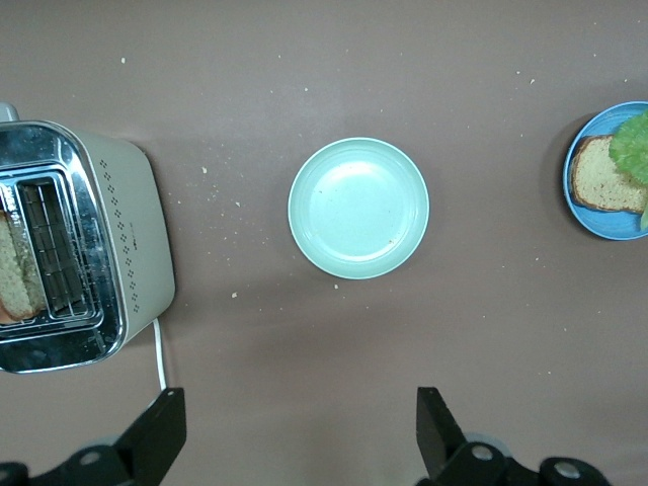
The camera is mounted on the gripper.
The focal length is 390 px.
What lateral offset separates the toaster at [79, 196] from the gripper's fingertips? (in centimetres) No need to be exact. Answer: left by 23 cm
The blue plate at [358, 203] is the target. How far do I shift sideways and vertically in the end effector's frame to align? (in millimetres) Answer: right by 55 mm, then up by 91 mm
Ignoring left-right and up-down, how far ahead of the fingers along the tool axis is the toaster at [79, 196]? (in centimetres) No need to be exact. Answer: 22 cm
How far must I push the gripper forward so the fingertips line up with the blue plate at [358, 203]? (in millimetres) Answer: 414 mm
